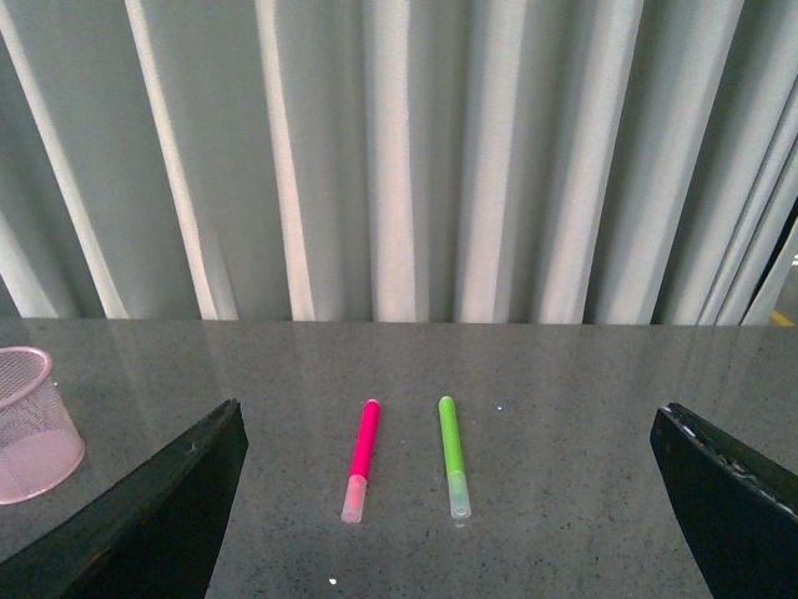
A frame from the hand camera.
If the arm jogs its gripper a bit to the left in the camera image, does that move it away from or toward the pink cup? toward
Suppose the pink cup gets flicked horizontally so it leaves the picture as soon as possible. Does it go right or left? left
